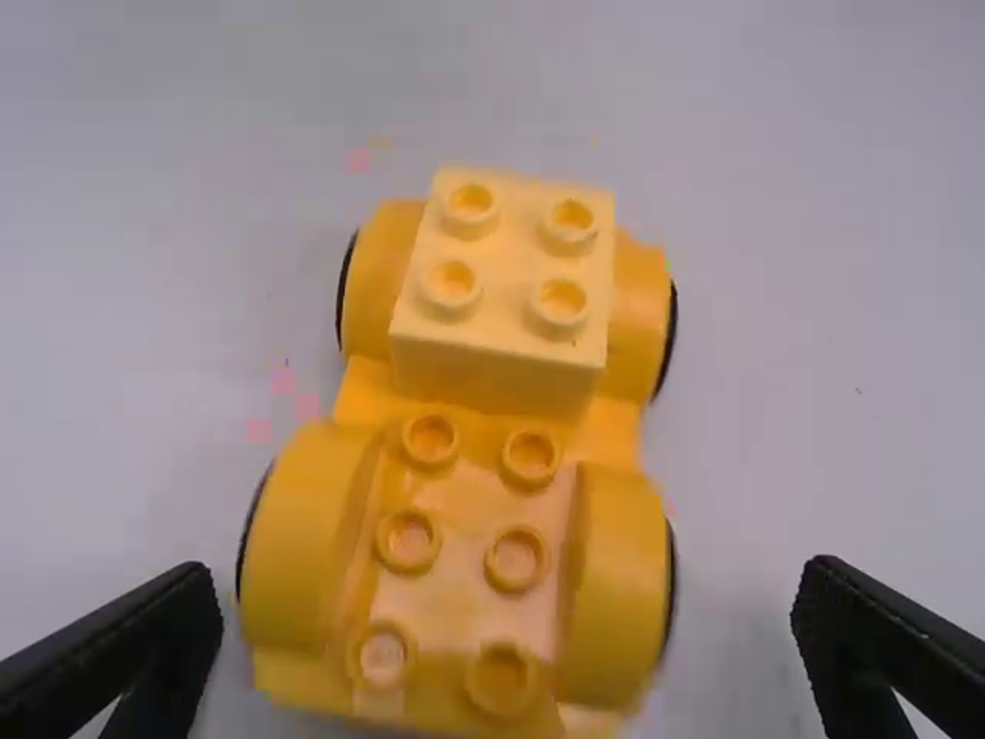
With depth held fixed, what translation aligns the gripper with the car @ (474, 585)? 0.2 in to the left / 0.3 in up
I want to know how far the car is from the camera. 3.3 in
